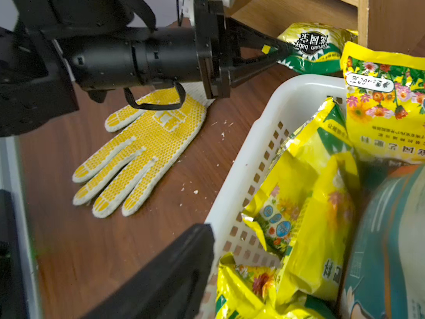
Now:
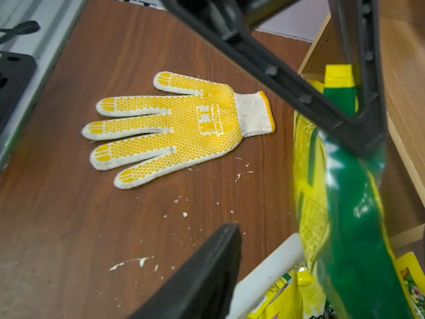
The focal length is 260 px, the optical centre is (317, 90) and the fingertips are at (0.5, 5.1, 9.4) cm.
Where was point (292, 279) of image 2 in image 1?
[280, 154]
